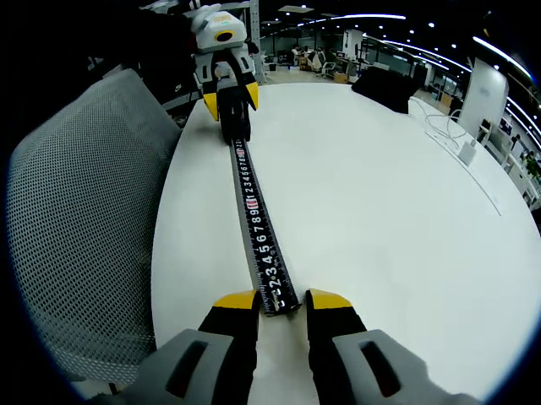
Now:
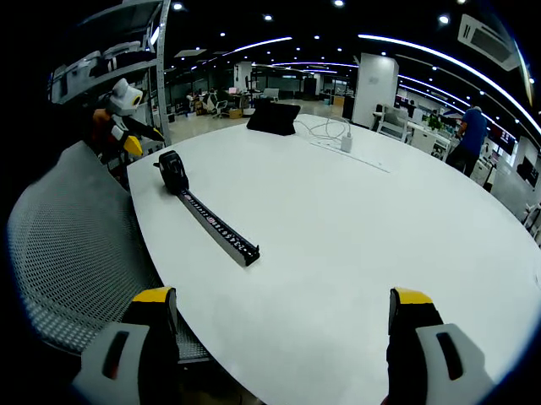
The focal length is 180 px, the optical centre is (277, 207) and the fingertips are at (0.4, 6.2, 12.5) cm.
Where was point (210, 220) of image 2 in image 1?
[252, 201]
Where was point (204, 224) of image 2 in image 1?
[238, 200]
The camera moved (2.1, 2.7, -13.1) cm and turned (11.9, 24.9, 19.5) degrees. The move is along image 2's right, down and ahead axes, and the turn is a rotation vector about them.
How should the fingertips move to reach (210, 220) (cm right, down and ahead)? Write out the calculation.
In image 1: (252, 201)
Lens distortion: small
Corrected for the turn = (252, 201) rotated by (-11.9, -24.9, -19.5) degrees = (167, 267)
Disparity in y = 267 - 220 = 47 px
Pixels from centre = 267 - 207 = 60 px
Depth = (focal length · move down - pixels from centre · move ahead) / disparity = (180 · 2.7 - 60 · (-13.1)) / 47 = (486 - (-786)) / 47 = 1272 / 47 = 27.1 cm
Right of the camera ≈ -10.6 cm
Down from the camera ≈ 2.1 cm
From the fingertips = (right, down, depth) - fingertips = (-10.6, 2.1, 27.1) - (0.4, 6.2, 12.5) = (-11.0, -4.1, 14.6) cm
Between the fingers? no
